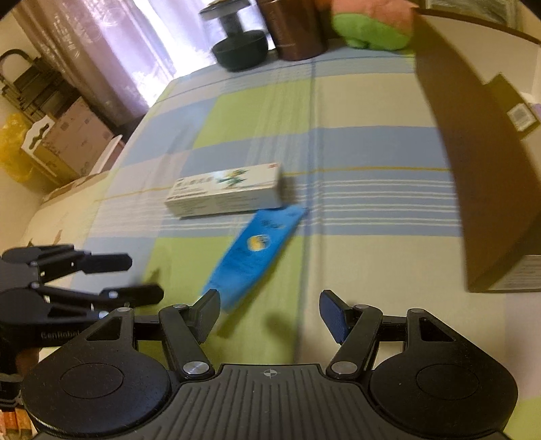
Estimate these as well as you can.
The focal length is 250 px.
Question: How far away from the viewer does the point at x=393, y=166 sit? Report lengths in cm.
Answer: about 23 centimeters

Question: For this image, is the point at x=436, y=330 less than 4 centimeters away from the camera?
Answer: no

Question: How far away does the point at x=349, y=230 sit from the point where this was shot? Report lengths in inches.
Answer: about 8 inches

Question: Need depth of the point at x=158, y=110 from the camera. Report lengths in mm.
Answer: about 479 millimeters

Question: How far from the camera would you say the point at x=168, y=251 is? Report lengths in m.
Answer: about 0.26 meters

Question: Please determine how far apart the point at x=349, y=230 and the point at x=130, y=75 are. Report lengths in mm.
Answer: about 1845 millimeters

